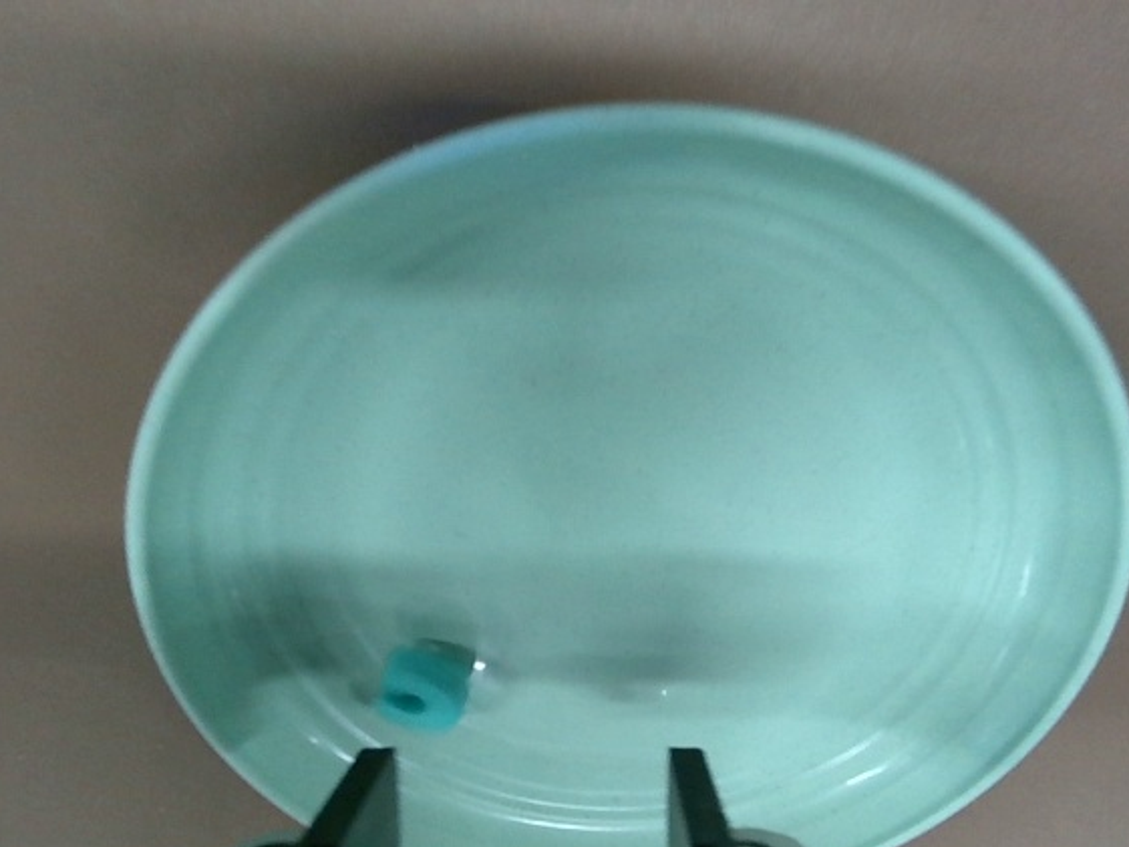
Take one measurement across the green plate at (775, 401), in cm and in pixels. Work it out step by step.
Physical size ~ 18.7 cm
Opposite edges: (137, 609), (1128, 402)
Size in pixels = sqrt((1128 - 137)**2 + (609 - 402)**2) = 1012 px
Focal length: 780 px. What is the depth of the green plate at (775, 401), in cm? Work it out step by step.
Depth = focal length * physical size / size in pixels = 780 * 18.7 / 1012 = 14.4 cm
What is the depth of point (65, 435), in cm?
16.3
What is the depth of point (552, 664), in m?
0.194
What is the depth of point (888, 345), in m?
0.149
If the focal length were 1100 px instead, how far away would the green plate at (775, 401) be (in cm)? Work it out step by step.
Depth = focal length * physical size / size in pixels = 1100 * 18.7 / 1012 = 20.3 cm
